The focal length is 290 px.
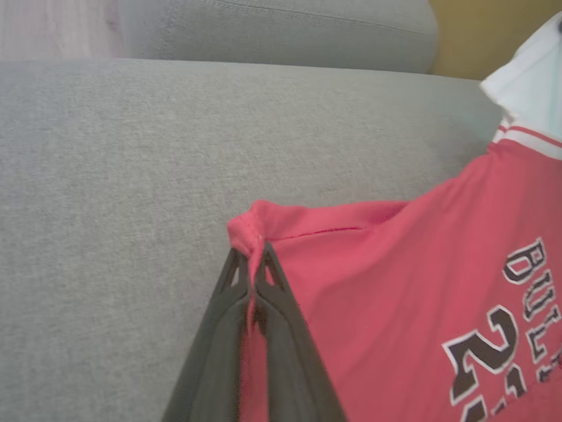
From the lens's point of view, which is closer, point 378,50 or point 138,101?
point 138,101

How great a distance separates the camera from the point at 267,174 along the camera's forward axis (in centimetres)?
21.2

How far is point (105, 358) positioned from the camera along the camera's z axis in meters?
0.127

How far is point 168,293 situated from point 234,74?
203 mm

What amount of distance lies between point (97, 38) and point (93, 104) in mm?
694

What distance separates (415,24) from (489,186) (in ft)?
1.444

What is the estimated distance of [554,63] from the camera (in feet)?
0.858

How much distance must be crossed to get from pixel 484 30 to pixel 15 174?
30.17 inches

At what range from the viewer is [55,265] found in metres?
0.136

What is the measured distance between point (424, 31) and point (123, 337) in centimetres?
67.9

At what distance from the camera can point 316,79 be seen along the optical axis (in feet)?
0.982

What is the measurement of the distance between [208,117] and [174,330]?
0.156 m

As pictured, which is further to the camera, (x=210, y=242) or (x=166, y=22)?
(x=166, y=22)

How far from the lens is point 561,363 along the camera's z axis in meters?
0.239

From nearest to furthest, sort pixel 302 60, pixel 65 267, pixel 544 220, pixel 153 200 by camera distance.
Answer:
pixel 65 267, pixel 153 200, pixel 544 220, pixel 302 60

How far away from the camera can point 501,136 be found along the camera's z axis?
0.869 ft

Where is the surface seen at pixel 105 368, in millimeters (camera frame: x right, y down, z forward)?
(-85, 77, 126)

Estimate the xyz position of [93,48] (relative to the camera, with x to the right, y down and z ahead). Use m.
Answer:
(-0.464, -0.405, 0.665)

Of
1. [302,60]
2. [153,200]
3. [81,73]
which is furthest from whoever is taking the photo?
[302,60]

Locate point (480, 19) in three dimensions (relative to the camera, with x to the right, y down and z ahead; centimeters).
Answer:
(38.2, -36.6, 57.9)

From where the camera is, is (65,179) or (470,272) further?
(470,272)

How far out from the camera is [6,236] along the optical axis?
5.25 inches

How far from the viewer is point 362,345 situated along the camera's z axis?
0.502 feet
